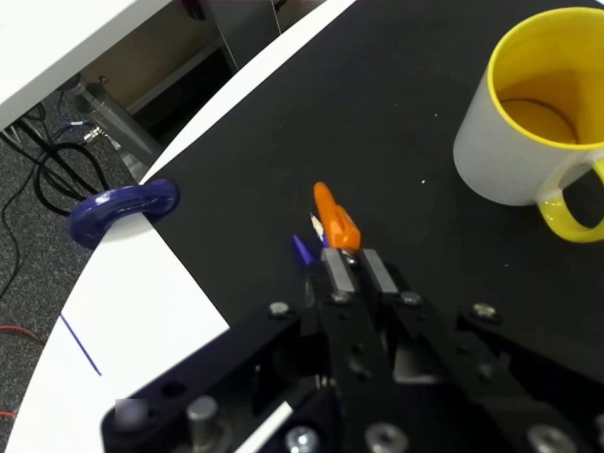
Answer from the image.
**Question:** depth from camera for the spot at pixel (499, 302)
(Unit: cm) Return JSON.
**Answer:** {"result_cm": 29.8}

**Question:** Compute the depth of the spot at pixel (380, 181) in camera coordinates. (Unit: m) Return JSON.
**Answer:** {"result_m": 0.331}

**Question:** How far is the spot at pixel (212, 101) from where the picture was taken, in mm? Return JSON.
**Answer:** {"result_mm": 373}

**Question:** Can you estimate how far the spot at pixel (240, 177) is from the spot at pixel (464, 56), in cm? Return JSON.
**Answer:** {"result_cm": 20.0}

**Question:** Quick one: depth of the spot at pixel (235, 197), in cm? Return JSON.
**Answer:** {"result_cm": 34.4}

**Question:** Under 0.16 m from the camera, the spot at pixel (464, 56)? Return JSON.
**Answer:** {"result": false}

